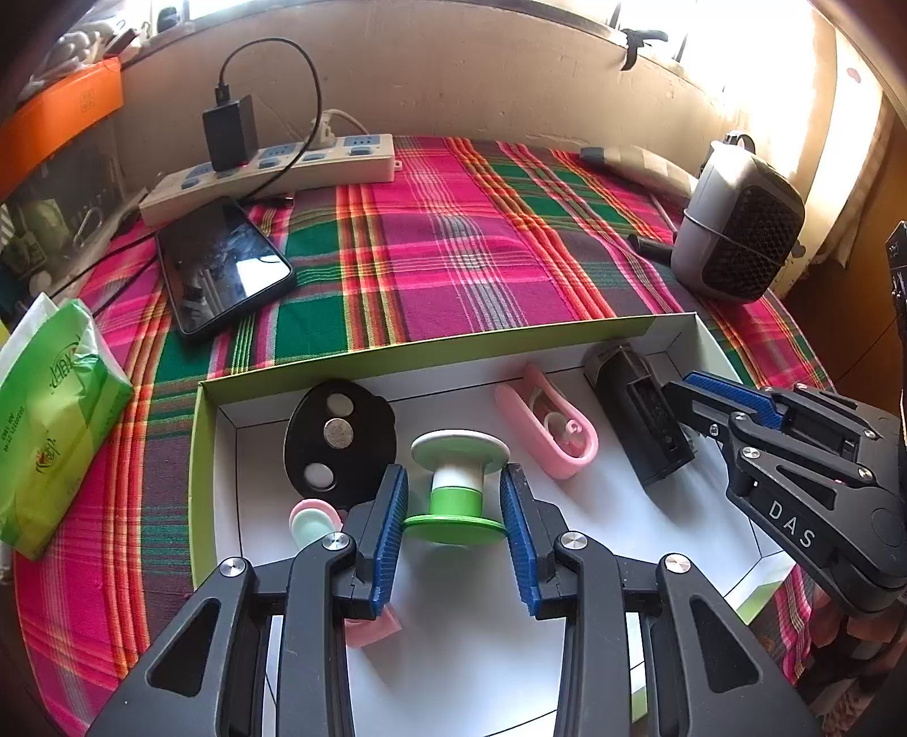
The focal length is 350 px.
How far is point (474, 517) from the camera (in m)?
0.094
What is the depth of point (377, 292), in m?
0.181
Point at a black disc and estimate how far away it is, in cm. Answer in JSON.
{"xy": [340, 437], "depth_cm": 11.0}
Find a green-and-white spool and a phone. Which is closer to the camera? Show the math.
Green-and-white spool: at (457, 482), depth ≈ 10.6 cm
Phone: at (224, 267), depth ≈ 17.2 cm
Depths: 10.6 < 17.2
Answer: green-and-white spool
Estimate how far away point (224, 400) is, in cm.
11.2
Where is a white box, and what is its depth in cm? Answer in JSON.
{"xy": [652, 326], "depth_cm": 15.7}
